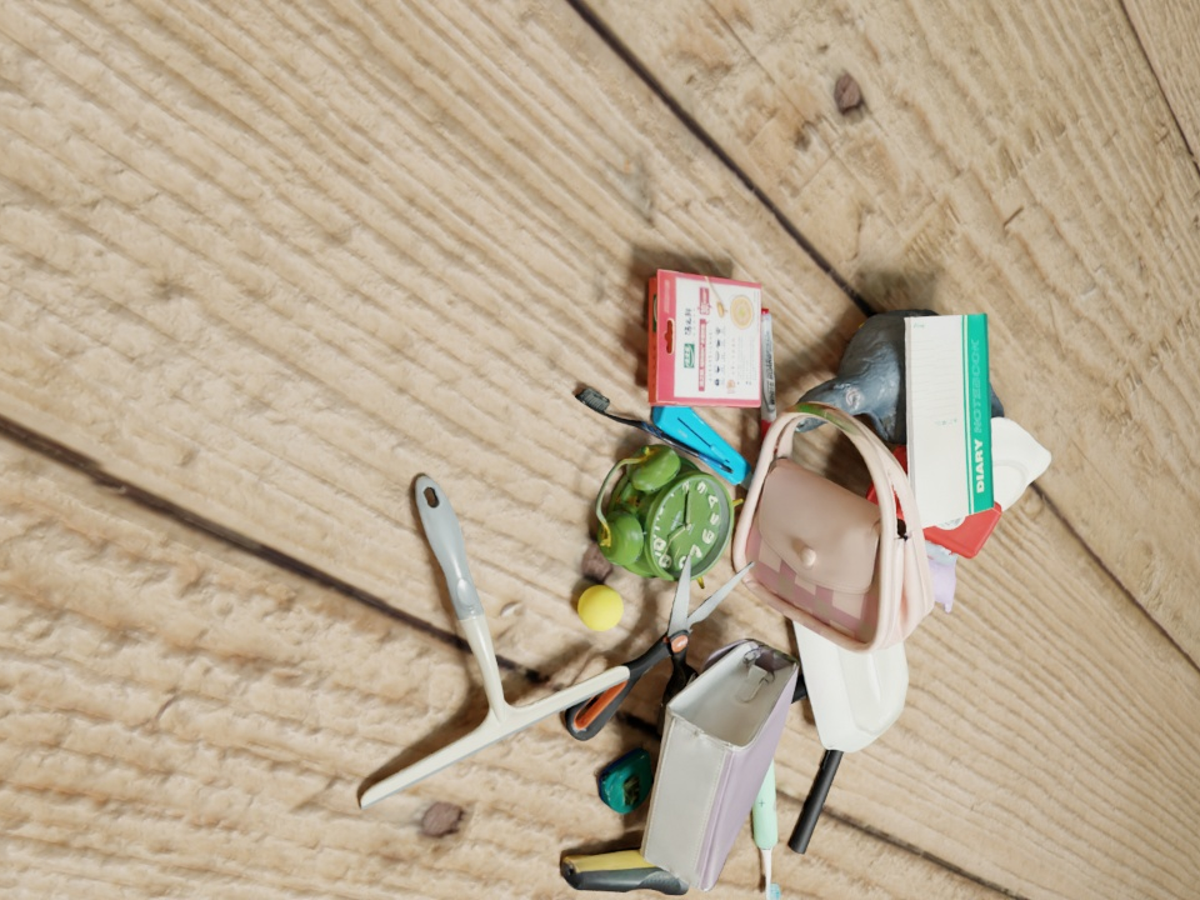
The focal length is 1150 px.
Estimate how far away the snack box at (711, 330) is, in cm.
100.7
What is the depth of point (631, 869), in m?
1.09
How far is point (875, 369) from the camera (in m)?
1.15
